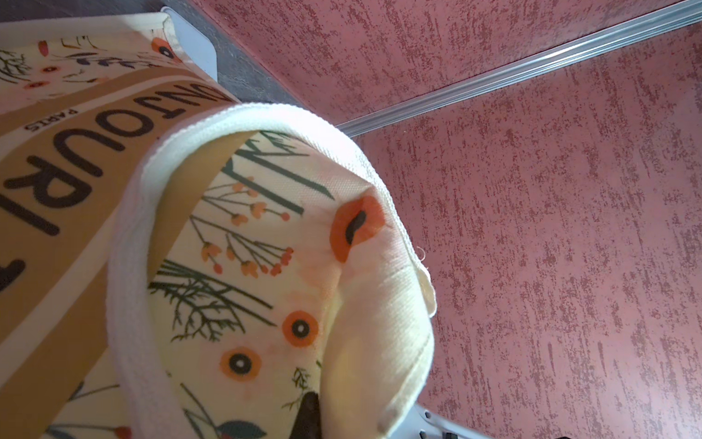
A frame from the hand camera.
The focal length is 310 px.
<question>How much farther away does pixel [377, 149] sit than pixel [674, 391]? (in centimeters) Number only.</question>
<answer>28.7</answer>
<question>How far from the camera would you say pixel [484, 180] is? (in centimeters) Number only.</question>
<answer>80.9</answer>
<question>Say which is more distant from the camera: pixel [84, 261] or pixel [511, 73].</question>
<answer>pixel [511, 73]</answer>
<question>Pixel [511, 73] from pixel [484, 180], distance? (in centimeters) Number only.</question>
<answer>24.5</answer>
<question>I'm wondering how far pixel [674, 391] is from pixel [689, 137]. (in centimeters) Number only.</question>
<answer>47.0</answer>
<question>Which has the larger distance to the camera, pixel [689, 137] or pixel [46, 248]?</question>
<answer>pixel [689, 137]</answer>
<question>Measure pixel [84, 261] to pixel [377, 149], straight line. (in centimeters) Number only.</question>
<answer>85.6</answer>
